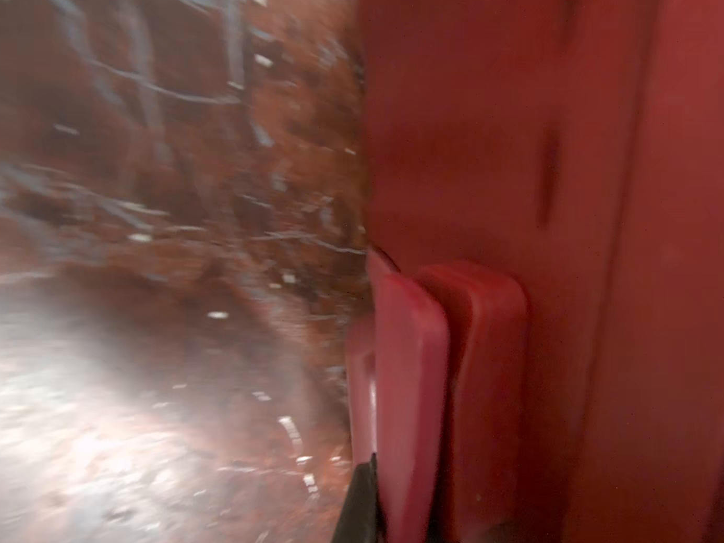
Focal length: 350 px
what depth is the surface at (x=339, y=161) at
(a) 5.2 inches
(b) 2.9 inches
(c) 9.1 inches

(a)

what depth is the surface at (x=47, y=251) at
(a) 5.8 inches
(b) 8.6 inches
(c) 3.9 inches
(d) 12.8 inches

(c)

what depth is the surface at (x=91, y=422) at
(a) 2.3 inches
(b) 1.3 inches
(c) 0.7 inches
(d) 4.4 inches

(d)

